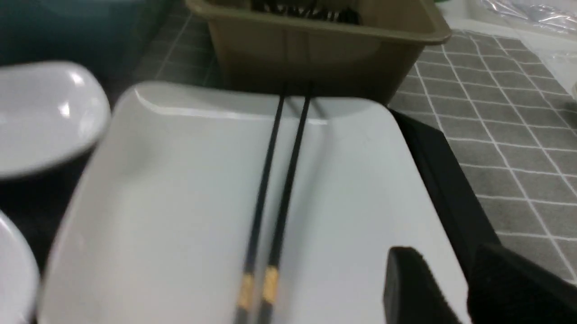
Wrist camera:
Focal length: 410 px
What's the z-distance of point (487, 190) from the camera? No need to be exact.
34 cm
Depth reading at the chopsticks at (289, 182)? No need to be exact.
30 cm
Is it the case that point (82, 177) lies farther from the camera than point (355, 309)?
Yes
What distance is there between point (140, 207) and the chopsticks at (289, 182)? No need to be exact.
11 cm
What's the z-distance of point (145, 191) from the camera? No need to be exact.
29 cm
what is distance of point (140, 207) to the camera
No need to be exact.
28 cm
